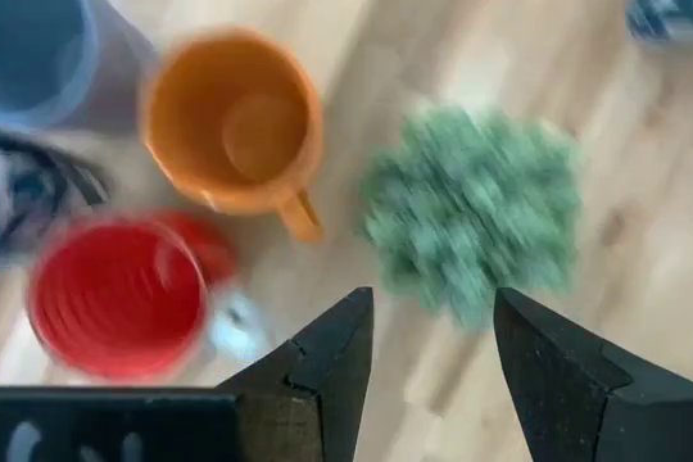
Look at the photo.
tool tip to the pale blue mug at (40, 58), distance please
Report lengths in cm. Round it. Spell it out.
Answer: Thirty centimetres
how should u move the fingers to reach the orange mug at (232, 122) (side, height, depth)
Report lengths in cm. Round it. Spell it out.
Answer: Left by thirteen centimetres, up by three centimetres and forward by twenty-one centimetres
Where does the red mug at (117, 298) sit laterally compared with the fingertips, in cm? Round it. Spell it out.
Answer: Left by eighteen centimetres
What's the remaining forward stroke to the red mug at (117, 298), in cm? Round it. Spell it out.
Answer: Twelve centimetres
